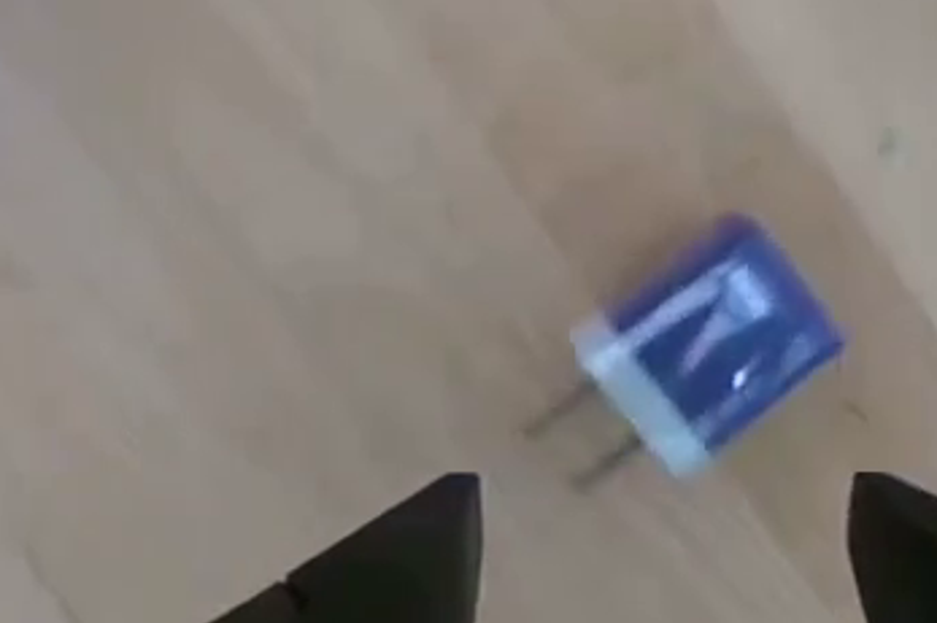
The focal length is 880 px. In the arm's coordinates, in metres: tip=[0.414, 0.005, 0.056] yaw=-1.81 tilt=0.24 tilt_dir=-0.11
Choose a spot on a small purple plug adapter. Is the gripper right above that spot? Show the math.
Small purple plug adapter: at (706, 365)
Spot straight below the gripper: (652, 437)
Gap right in the picture ≈ 0.009 m
Gap up in the picture ≈ 0.013 m
Picture right, in the arm's axes = (cos(yaw), sin(yaw)) = (cos(-1.81), sin(-1.81)) = (-0.237, -0.972)
Picture up, in the arm's axes = (-sin(yaw), cos(yaw)) = (0.972, -0.237)
Move = gap right × picture right + gap up × picture up = 0.009 × (-0.237, -0.972) + 0.013 × (0.972, -0.237) = (0.011, -0.012) m
New position = tip + move = (0.414, 0.005) + (0.011, -0.012) = (0.425, -0.007) m
Distance to move = √(0.011² + (-0.012)²) = 0.016 m
Lined up (within 0.02 m)? 0.016 < 0.02, so yes
